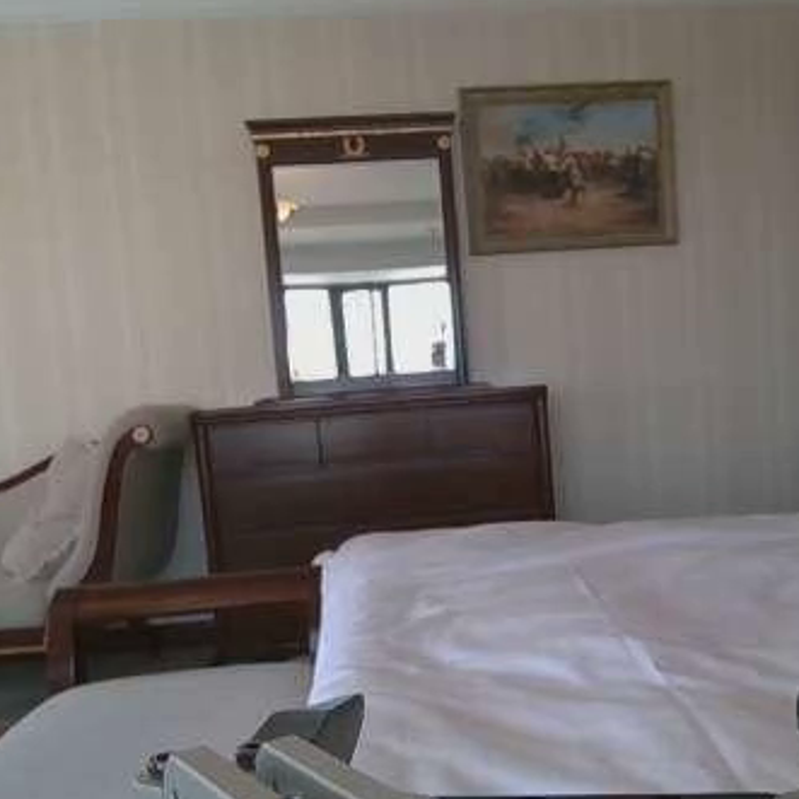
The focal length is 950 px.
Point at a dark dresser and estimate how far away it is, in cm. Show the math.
Position in the image: (302, 471)
Edges: (201, 491), (550, 459)
Size in the image = sqrt((550 - 201)^2 + (491 - 459)^2) = 350 px
True size ≈ 113.6 cm
Depth = focal length * true size / size in the image = 950 * 113.6 / 350 = 308.3 cm
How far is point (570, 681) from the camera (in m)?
0.822
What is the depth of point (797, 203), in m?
3.719
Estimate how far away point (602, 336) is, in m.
3.664
